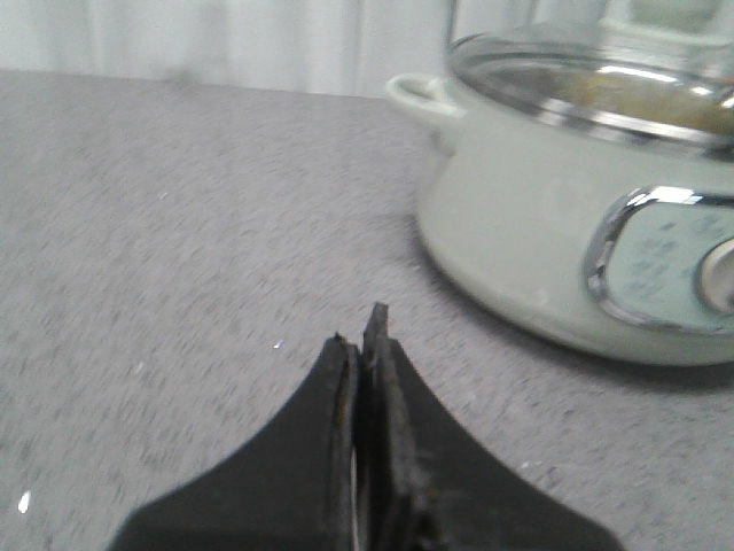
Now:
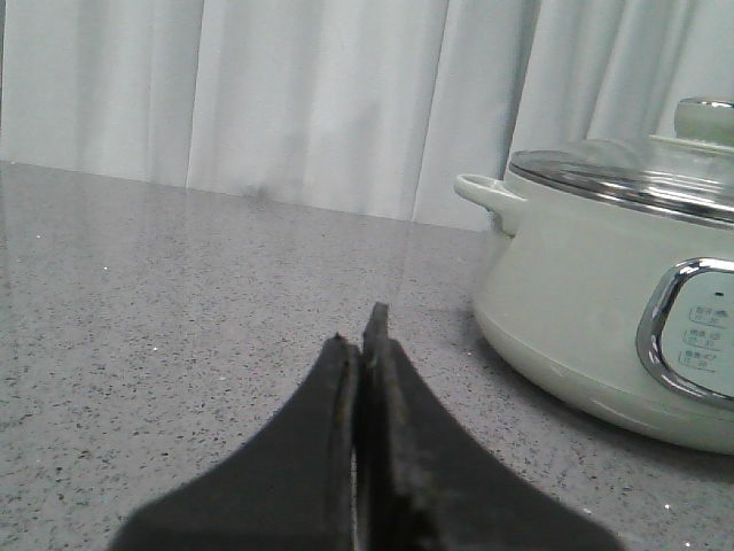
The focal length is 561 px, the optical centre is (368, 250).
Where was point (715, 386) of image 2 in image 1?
[659, 314]
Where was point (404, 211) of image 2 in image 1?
[347, 84]
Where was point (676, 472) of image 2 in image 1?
[614, 388]
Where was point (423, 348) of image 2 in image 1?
[368, 268]
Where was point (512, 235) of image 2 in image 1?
[451, 154]
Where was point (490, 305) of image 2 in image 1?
[434, 224]
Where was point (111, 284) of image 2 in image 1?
[18, 221]
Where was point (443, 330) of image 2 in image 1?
[388, 241]
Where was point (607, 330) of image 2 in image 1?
[552, 258]
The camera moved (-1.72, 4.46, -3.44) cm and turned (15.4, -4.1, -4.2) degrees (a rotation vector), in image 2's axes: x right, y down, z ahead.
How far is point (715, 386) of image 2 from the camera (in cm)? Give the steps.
In image 1: (659, 314)
Lens distortion: small
Corrected for the turn = (659, 314) rotated by (-15.4, 4.1, 4.2) degrees = (726, 508)
Disparity in y = 508 - 386 = 122 px
Pixels from centre = 508 - 250 = 258 px
Depth = (focal length · move down - pixels from centre · move ahead) / disparity = (561 · 4.46 - 258 · (-3.44)) / 122 = (2502.06 - (-887.52)) / 122 = 3389.58 / 122 = 27.8 cm
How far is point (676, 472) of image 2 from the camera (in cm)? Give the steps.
In image 1: (614, 388)
Lens distortion: small
Corrected for the turn = (614, 388) rotated by (-15.4, 4.1, 4.2) degrees = (678, 596)
Disparity in y = 596 - 472 = 124 px
Pixels from centre = 596 - 250 = 346 px
Depth = (focal length · move down - pixels from centre · move ahead) / disparity = (561 · 4.46 - 346 · (-3.44)) / 124 = (2502.06 - (-1190.24)) / 124 = 3692.3 / 124 = 29.8 cm
